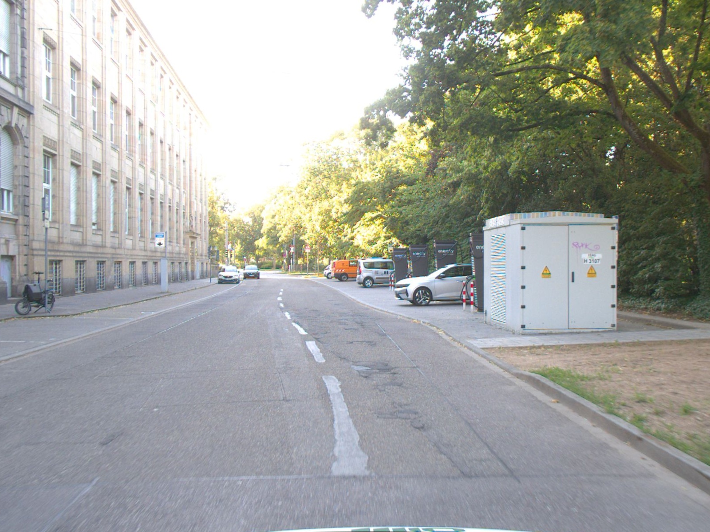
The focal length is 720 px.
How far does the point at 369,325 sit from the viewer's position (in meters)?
18.0

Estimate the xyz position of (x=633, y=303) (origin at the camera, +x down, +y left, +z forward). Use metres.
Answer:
(1.02, -7.94, 20.26)

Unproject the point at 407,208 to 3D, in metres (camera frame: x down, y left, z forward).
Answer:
(-3.17, -3.01, 41.29)

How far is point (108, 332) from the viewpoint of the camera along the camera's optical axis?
1723cm

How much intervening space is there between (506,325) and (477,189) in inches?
529

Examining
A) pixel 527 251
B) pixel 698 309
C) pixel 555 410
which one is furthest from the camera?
pixel 698 309

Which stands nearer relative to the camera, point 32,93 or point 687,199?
point 687,199

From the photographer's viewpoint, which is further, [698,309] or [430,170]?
[430,170]

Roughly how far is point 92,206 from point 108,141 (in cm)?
422

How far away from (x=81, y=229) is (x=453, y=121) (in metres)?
18.8

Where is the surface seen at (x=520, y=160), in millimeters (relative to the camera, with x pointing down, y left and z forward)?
(-3573, -5854, 25220)

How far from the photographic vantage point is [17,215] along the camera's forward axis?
26.4 metres

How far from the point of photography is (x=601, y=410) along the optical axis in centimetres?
698

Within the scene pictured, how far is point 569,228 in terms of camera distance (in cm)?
1511

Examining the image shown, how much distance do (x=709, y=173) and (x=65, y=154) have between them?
24893mm

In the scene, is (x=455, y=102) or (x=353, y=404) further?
(x=455, y=102)

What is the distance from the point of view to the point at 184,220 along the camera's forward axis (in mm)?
62764

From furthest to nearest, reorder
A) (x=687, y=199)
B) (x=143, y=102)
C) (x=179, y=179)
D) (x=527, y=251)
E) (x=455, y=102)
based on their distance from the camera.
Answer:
(x=179, y=179), (x=143, y=102), (x=455, y=102), (x=687, y=199), (x=527, y=251)

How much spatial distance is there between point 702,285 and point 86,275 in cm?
2620

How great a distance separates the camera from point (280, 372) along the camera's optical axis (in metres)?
10.0

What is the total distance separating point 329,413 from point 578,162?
23.8 m

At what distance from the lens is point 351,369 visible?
33.6ft

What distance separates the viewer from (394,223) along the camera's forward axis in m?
49.7
